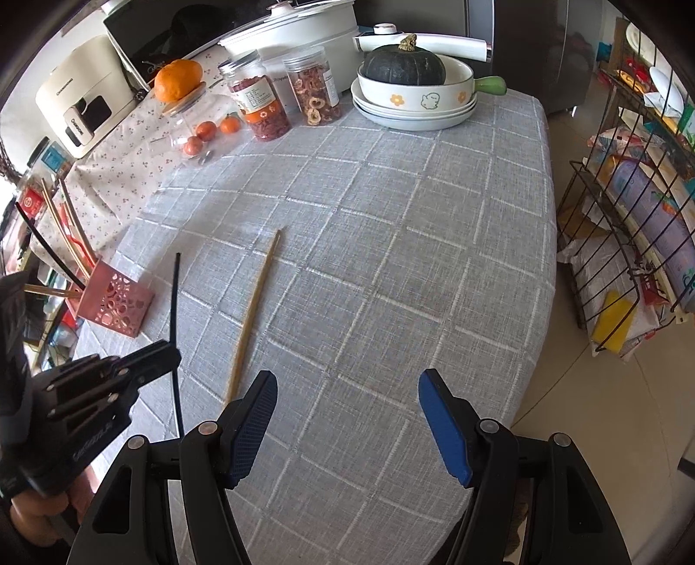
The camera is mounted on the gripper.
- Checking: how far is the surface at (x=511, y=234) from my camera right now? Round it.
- 0.21 m from the camera.
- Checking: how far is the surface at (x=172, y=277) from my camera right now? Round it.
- 0.28 m from the camera.
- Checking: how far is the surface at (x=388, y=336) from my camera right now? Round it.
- 0.21 m from the camera.
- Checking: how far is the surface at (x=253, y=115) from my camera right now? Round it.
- 0.29 m from the camera.
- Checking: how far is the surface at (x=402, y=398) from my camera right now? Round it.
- 0.19 m from the camera.
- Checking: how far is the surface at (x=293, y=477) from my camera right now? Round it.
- 0.18 m from the camera.
